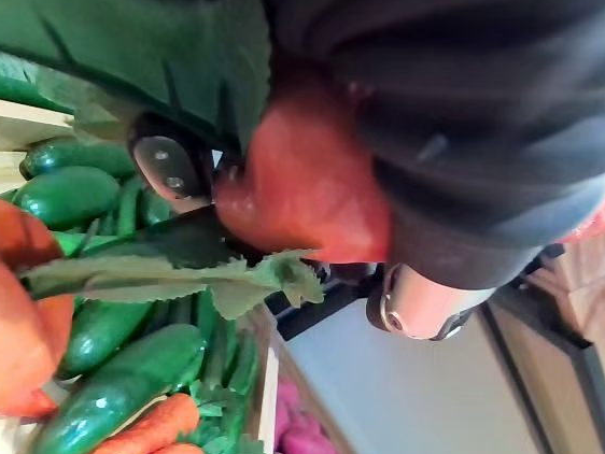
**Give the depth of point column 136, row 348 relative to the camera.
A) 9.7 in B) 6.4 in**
A

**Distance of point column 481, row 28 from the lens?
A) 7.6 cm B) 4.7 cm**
B

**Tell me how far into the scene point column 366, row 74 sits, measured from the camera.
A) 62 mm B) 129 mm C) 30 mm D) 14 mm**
A

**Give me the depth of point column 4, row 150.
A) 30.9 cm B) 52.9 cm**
A

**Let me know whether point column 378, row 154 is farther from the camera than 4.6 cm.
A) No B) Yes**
B

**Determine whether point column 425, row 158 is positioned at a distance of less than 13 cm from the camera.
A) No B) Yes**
B

